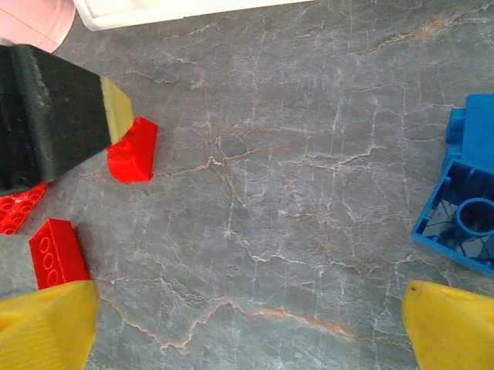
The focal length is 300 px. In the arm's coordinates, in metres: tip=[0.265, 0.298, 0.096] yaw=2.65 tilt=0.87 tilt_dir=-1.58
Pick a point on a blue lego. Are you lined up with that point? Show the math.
Blue lego: at (467, 209)
Spot straight below the gripper: (322, 286)
Gap right in the image ≈ 0.064 m
Gap up in the image ≈ 0.029 m
Image right, in the arm's axes = (cos(yaw), sin(yaw)) = (cos(2.65), sin(2.65)) = (-0.882, 0.472)
Image up, in the arm's axes = (-sin(yaw), cos(yaw)) = (-0.472, -0.882)
Move = gap right × image right + gap up × image up = 0.064 × (-0.882, 0.472) + 0.029 × (-0.472, -0.882) = (-0.070, 0.005) m
Goal = tip + move = (0.265, 0.298) + (-0.070, 0.005) = (0.195, 0.303) m
Length of the move = √((-0.070)² + 0.005²) = 0.070 m
Lined up (within 0.02 m)? 0.070 ≥ 0.02, so no
